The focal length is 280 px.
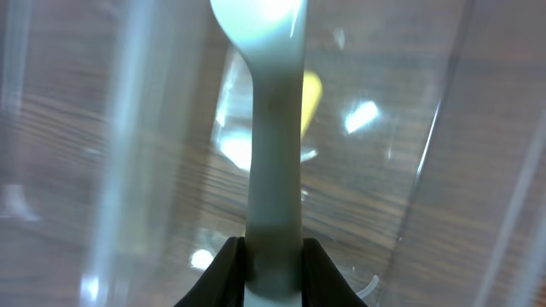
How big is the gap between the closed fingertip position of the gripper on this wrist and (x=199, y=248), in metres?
0.165

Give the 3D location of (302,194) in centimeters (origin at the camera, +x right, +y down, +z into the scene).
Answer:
(2.6, 3.4, 22.4)

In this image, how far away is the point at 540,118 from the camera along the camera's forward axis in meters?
0.197

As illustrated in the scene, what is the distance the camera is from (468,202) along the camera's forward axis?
0.683 ft

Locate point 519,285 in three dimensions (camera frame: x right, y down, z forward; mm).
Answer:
(189, 101, 209)

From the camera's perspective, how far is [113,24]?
232mm

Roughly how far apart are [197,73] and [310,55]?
93 mm

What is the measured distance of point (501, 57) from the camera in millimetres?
197

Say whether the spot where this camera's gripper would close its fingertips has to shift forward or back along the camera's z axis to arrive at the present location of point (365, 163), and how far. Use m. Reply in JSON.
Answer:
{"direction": "forward", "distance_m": 0.121}

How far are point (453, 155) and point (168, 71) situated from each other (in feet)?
0.769

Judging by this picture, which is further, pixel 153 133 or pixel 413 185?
pixel 153 133

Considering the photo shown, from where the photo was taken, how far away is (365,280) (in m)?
0.223

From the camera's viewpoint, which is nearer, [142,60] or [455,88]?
[455,88]

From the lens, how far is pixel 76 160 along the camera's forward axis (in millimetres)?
248

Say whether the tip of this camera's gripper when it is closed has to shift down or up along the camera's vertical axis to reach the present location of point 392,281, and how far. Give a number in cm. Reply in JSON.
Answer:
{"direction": "down", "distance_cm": 6.9}

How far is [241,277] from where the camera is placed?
0.269 ft

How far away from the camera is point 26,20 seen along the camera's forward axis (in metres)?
0.243

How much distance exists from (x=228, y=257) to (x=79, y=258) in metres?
0.255

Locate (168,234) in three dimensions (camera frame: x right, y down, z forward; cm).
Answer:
(-9.0, 7.2, 24.2)

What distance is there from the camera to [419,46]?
20.4 centimetres

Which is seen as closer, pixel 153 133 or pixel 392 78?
pixel 392 78

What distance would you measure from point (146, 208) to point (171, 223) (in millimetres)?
26

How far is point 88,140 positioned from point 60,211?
0.245 ft

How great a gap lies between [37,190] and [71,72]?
4.54 inches

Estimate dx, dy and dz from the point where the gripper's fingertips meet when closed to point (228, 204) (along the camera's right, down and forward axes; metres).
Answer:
(-0.035, 0.009, 0.138)
